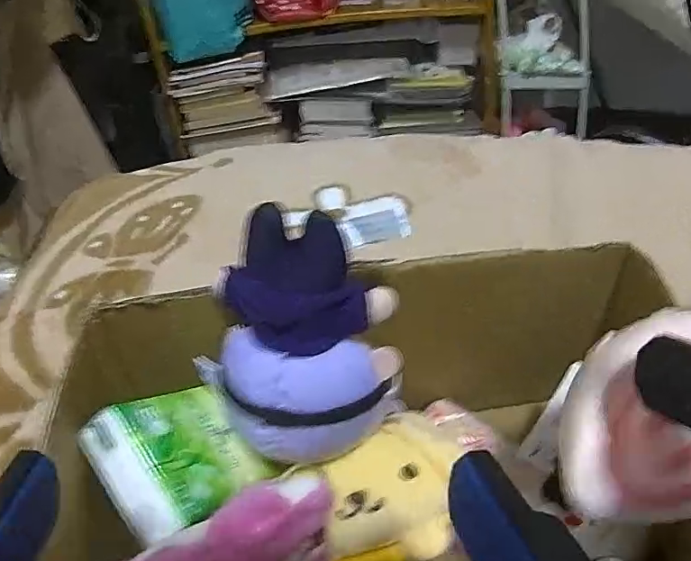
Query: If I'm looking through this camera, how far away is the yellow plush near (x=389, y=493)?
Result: 0.212 m
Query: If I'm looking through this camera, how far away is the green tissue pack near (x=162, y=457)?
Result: 0.182 m
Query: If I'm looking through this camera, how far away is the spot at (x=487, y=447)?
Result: 0.250 m
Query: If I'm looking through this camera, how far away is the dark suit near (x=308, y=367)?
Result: 0.196 m
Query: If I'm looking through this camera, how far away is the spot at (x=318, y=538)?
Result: 0.179 m
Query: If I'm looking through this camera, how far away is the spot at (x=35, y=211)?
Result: 1.017 m
